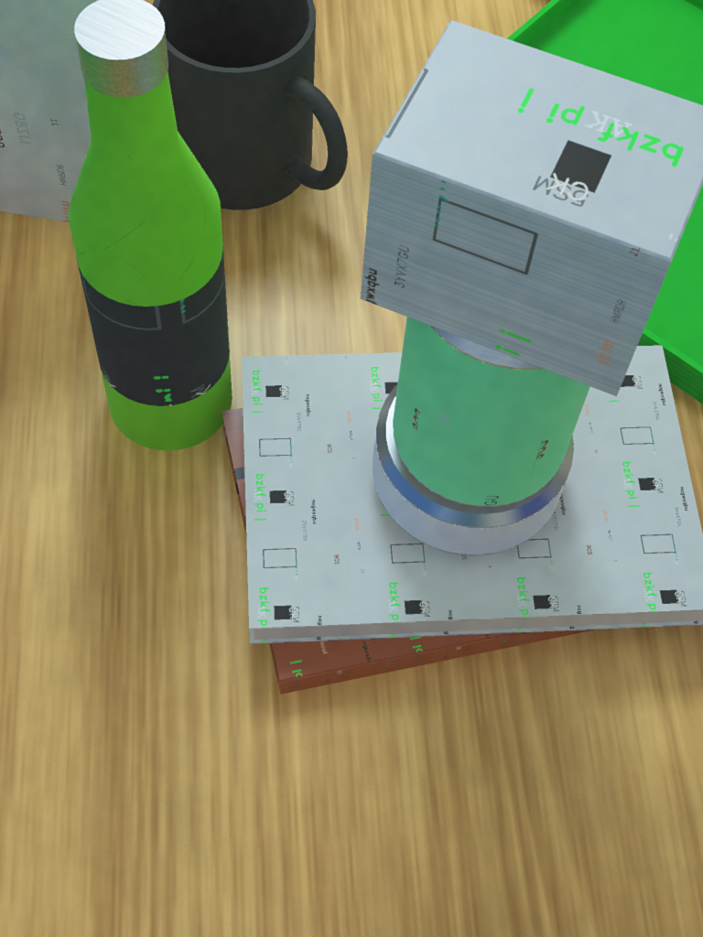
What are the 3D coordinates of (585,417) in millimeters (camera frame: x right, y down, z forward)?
(108, -23, 613)

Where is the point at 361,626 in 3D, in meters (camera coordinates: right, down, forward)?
(0.004, 0.067, 0.564)

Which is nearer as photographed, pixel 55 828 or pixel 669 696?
pixel 55 828

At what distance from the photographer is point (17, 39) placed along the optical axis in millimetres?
589

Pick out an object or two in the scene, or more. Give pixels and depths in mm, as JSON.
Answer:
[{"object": "box", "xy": [531, 204], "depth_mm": 390}, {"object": "mug", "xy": [251, 104], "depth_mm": 641}]

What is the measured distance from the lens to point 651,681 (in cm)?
58.5

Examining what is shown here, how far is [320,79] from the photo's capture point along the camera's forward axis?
755 mm

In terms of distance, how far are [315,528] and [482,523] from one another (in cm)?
7.7

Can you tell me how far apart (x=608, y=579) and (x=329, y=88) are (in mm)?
342

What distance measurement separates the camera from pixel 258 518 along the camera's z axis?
58.0 centimetres

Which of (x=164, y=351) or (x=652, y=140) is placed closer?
(x=652, y=140)

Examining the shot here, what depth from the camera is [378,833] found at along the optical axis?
1.796 ft

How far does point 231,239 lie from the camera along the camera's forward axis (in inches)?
27.40

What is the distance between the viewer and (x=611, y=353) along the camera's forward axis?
0.427 metres

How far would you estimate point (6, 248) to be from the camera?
27.02 inches

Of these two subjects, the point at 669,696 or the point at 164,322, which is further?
the point at 669,696

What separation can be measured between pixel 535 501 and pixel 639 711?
0.107 meters

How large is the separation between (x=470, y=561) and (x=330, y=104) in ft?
0.759
